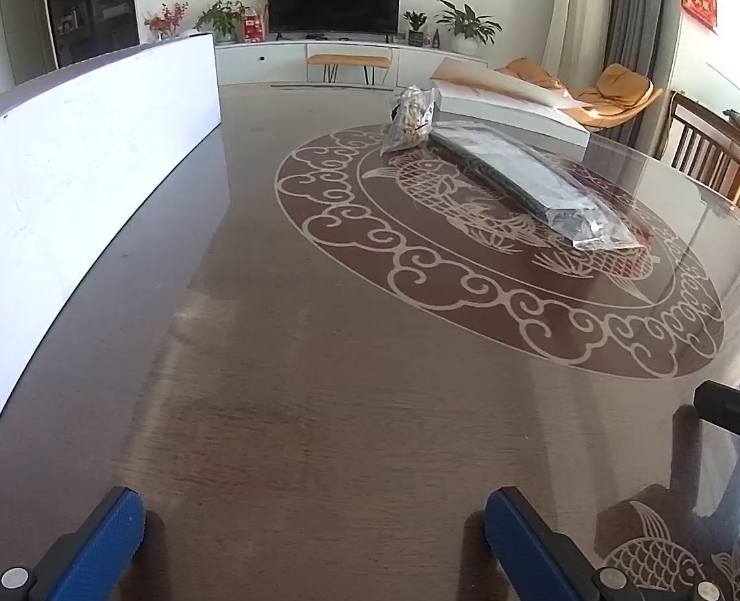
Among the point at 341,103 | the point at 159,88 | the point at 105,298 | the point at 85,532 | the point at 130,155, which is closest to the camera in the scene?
the point at 85,532

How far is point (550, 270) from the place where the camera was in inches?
8.44

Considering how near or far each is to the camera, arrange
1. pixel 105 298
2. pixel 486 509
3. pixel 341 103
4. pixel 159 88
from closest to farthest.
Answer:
pixel 486 509, pixel 105 298, pixel 159 88, pixel 341 103

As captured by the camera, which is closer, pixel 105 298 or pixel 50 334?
pixel 50 334

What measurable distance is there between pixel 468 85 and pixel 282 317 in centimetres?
50.7

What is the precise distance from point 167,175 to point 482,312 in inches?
9.53

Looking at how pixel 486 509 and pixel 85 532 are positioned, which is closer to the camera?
pixel 85 532

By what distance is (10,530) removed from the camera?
3.04 inches

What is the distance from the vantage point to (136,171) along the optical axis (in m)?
0.221

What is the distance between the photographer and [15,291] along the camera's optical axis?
0.396 ft

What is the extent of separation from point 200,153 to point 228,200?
0.341 ft

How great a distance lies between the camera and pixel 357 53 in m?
2.398

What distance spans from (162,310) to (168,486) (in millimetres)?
84

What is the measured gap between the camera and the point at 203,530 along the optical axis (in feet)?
0.311

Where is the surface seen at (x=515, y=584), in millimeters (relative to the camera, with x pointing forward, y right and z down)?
(78, 39, 67)

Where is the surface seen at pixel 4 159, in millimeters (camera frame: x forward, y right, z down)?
(104, -136, -66)

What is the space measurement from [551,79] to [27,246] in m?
2.096

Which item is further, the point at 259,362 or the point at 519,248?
the point at 519,248

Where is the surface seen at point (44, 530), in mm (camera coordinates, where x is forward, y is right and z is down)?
(82, -103, 69)

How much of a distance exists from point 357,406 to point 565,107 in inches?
23.35

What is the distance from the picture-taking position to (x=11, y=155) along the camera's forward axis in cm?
10.8

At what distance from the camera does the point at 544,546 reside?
73mm

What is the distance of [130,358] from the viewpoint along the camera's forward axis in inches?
5.48
